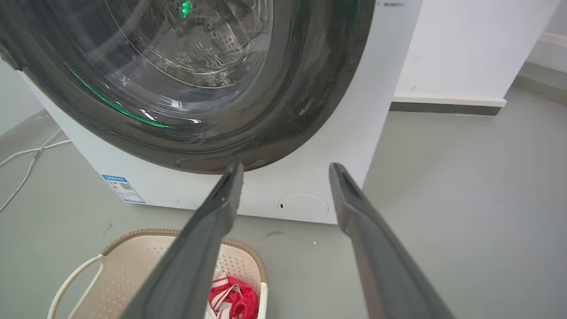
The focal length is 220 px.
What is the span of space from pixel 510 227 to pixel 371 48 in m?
0.608

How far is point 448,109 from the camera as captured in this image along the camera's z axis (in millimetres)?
889

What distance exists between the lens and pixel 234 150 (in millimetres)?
360

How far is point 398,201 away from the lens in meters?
0.596

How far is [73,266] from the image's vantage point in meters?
0.507

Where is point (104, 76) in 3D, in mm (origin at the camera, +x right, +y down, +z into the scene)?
(-276, -126, 334)

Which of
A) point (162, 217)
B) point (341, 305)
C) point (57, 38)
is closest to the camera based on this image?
point (57, 38)

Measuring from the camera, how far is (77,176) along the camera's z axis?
29.22 inches

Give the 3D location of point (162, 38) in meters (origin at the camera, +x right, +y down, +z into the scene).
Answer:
(-0.184, -0.184, 0.333)

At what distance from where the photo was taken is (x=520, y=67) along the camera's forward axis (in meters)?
0.732

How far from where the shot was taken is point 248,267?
38.7 centimetres

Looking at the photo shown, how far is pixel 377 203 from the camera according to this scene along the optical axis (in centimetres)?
59.5

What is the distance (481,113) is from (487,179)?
41.7cm

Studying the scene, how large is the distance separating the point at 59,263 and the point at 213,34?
66.0cm

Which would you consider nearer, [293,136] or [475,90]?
[293,136]

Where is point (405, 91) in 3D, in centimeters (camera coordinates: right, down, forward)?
(50.1, -26.3, 87.0)

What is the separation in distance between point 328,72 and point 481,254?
55.9 centimetres

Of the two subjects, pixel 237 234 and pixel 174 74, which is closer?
pixel 174 74

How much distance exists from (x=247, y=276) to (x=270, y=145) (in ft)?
0.830

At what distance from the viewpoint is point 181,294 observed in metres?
0.061

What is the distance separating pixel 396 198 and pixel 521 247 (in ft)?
0.943

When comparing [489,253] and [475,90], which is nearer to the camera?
[489,253]

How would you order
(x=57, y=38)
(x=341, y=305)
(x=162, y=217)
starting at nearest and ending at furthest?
1. (x=57, y=38)
2. (x=341, y=305)
3. (x=162, y=217)
